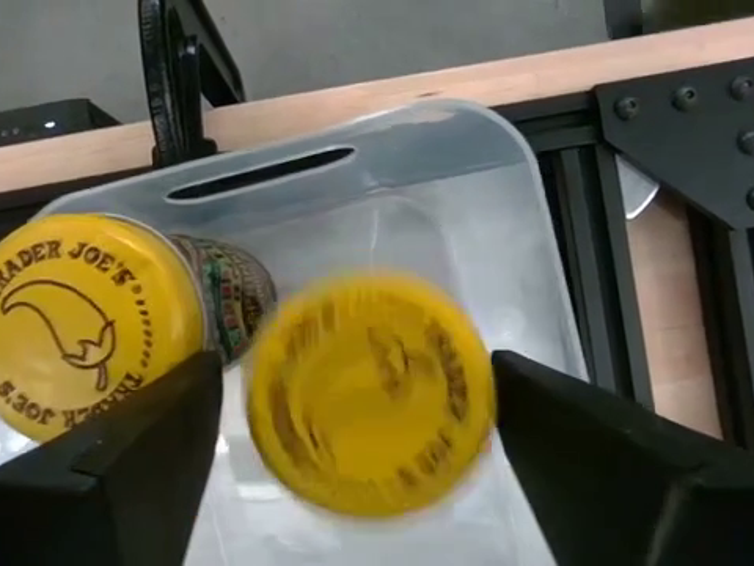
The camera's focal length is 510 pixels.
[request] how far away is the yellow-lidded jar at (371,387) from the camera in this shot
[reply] 10 cm
